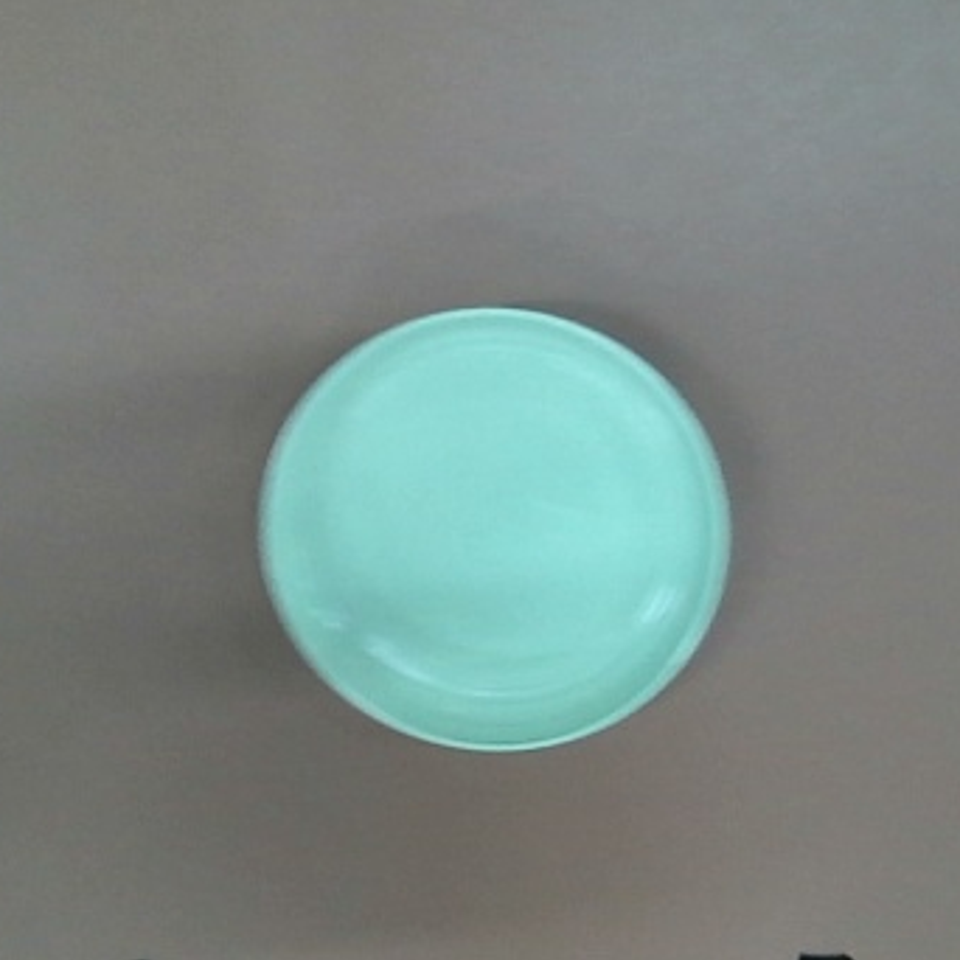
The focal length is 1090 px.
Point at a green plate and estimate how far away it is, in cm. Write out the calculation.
Pixel: (495, 509)
Edge pixels: (262, 529), (728, 529)
Size in the image = 728 - 262 = 466 px
True size ~ 20.0 cm
Distance = focal length * true size / size in the image = 1090 * 20.0 / 466 = 46.8 cm
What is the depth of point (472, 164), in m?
0.44
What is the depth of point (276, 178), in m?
0.45
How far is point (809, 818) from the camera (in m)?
0.53
